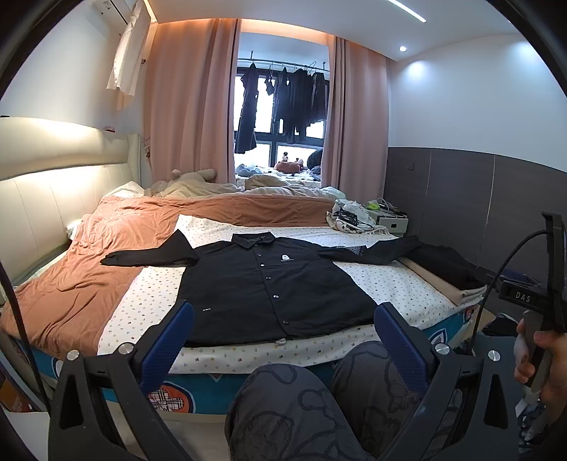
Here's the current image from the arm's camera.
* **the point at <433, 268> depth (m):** 0.62
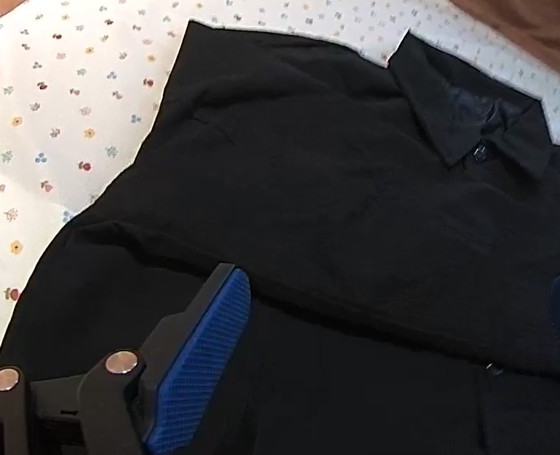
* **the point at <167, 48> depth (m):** 0.31
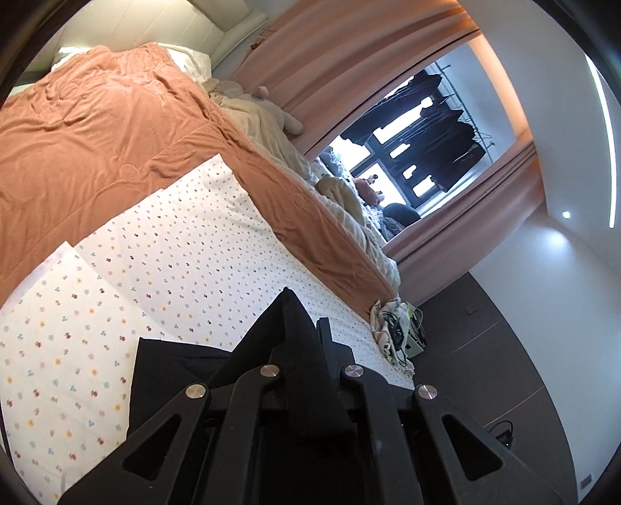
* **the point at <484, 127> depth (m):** 1.51
